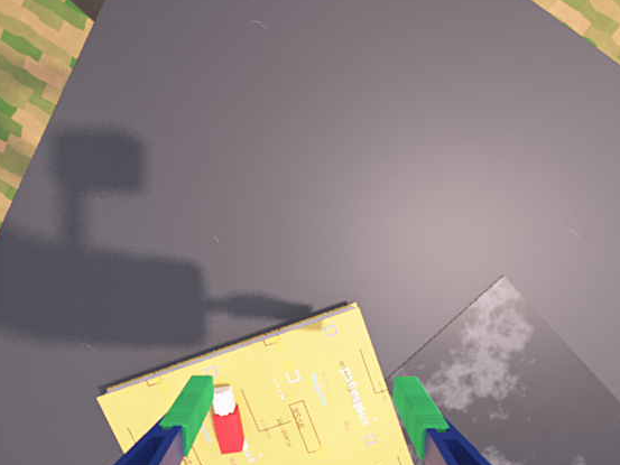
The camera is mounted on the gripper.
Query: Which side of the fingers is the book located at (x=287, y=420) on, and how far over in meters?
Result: Left: 0.011 m.
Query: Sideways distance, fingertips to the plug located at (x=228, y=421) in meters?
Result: Left: 0.049 m.
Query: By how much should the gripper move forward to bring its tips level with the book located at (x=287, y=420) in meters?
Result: 0.071 m.
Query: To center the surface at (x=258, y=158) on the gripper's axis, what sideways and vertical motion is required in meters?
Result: Left: 0.030 m, up: 0.110 m.
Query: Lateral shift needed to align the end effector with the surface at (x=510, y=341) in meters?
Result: Right: 0.146 m.
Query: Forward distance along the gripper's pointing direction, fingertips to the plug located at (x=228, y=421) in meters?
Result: 0.059 m.
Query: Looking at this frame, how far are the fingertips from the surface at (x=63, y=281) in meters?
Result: 0.188 m.
